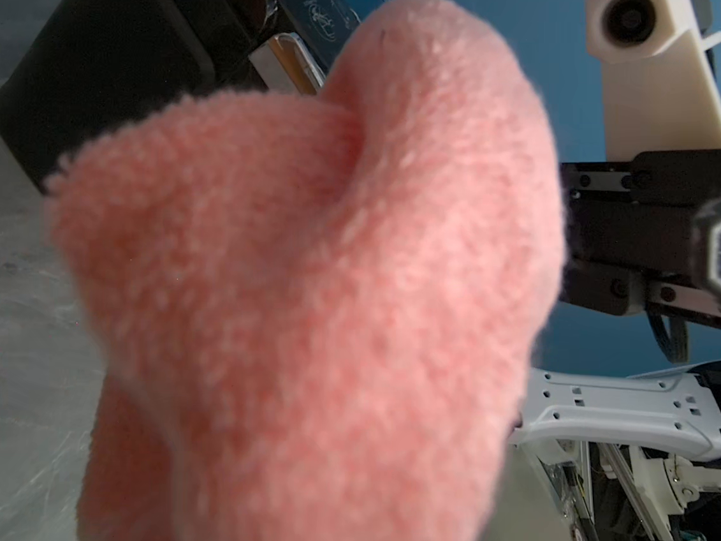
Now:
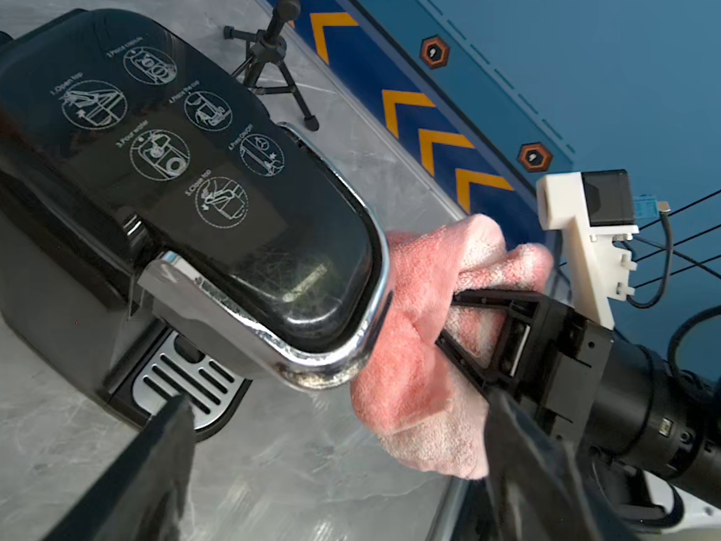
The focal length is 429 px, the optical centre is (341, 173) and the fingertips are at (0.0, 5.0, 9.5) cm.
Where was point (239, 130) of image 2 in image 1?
out of view
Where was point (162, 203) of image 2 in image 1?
[289, 1]
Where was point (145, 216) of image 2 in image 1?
[280, 2]
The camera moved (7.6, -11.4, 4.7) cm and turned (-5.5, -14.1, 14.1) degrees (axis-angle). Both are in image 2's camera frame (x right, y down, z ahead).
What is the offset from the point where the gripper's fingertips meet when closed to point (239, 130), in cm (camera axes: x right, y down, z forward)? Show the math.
Match in image 1: out of view, so can't triangulate
Estimated depth ≈ 20.3 cm
Right of the camera = (x − centre x) × depth ÷ focal length = (239 − 341) × 20.3 ÷ 429 = -4.8 cm
Down from the camera = (y − centre y) × depth ÷ focal length = (130 − 173) × 20.3 ÷ 429 = -2.0 cm
Offset = (right, down, depth) − fingertips = (-4.8, -2.0, 20.3) − (0.0, 5.0, 9.5) = (-4.8, -7.0, 10.8) cm
Between the fingers? no
